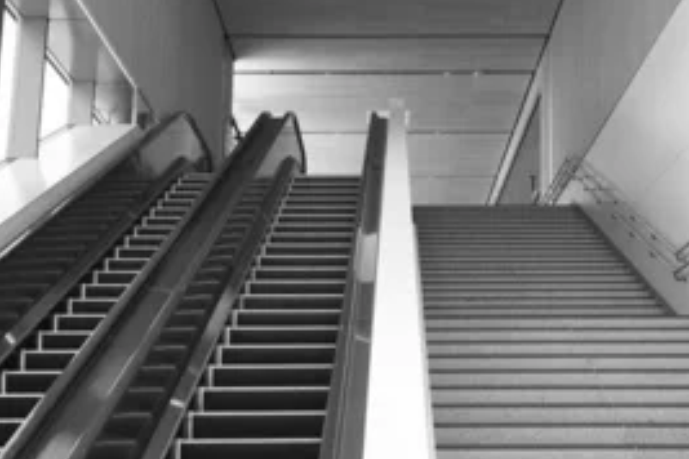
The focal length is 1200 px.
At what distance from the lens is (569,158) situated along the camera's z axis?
15.4 meters

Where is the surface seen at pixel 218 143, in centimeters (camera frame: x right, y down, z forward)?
(-181, -124, 1749)

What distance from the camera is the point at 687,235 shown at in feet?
32.7

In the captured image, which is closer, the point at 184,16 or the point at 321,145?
the point at 184,16

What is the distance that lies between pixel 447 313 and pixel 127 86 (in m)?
4.73

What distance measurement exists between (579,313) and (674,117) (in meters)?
2.01

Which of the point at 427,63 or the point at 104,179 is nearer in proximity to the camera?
the point at 104,179

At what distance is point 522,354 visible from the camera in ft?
25.2

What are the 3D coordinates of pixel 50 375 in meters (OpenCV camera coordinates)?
(-1.58, 0.79, 6.51)

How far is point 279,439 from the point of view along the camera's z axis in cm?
562

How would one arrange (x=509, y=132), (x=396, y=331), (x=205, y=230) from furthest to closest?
(x=509, y=132)
(x=205, y=230)
(x=396, y=331)

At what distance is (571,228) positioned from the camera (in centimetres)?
1320

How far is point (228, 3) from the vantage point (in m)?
17.1

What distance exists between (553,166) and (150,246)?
905cm

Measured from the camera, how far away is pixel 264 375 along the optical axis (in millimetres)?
6637

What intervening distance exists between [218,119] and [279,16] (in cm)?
173

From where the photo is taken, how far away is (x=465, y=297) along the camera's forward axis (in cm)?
990

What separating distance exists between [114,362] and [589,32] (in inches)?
431

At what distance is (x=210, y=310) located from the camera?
6383mm

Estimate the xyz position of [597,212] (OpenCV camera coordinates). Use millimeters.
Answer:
(2848, -188, 13417)

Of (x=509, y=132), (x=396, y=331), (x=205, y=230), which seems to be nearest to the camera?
(x=396, y=331)

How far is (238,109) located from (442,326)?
13.8 metres

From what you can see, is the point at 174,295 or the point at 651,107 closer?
the point at 174,295
